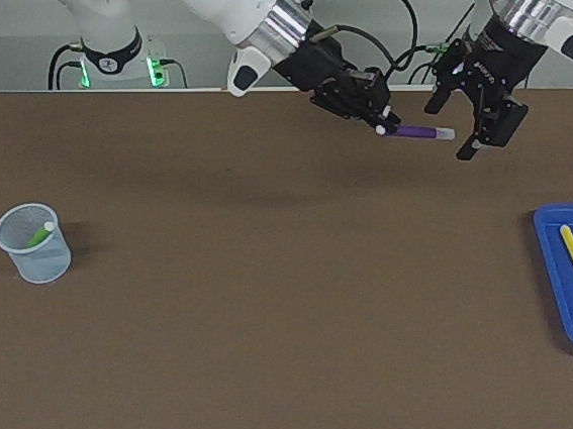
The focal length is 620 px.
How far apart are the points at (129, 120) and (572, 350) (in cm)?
86.9
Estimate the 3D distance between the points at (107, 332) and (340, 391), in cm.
36.0
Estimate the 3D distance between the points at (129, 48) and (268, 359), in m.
0.74
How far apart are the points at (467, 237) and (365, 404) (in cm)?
34.0
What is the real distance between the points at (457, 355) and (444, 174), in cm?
35.3
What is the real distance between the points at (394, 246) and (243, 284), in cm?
25.9
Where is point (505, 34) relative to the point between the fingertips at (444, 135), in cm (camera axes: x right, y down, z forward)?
4.2, -9.9, -12.2
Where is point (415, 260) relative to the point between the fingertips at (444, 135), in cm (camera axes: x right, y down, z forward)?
-0.3, 18.2, 20.0
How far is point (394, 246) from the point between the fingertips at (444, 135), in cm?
27.2
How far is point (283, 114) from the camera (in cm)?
120.5
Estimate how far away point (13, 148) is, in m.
1.14
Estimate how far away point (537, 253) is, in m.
1.02
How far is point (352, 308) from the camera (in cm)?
96.7
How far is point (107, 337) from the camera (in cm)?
93.1
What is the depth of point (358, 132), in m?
1.18
